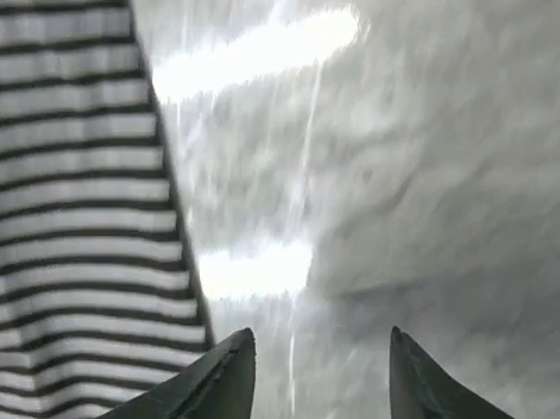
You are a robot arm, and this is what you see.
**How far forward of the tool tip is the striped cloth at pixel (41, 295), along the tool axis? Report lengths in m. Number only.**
0.042

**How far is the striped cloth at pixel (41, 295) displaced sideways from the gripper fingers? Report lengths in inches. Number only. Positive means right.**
-4.2

